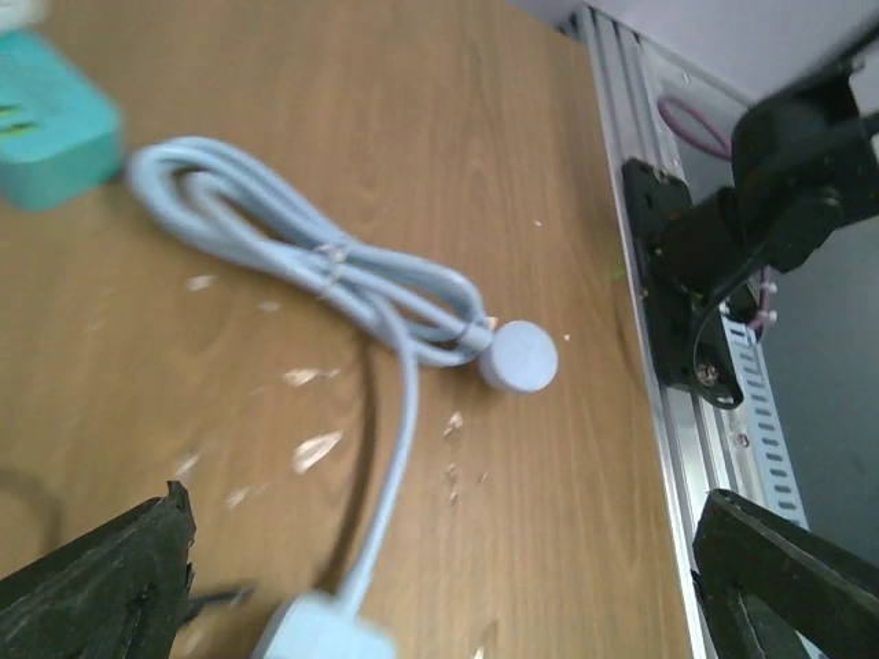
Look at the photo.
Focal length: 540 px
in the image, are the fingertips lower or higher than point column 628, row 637 higher
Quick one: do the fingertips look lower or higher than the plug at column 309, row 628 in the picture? higher
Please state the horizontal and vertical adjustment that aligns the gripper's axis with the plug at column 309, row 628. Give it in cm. left 4.3 cm / down 9.2 cm
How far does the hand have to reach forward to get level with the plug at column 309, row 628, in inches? around 1.9 in
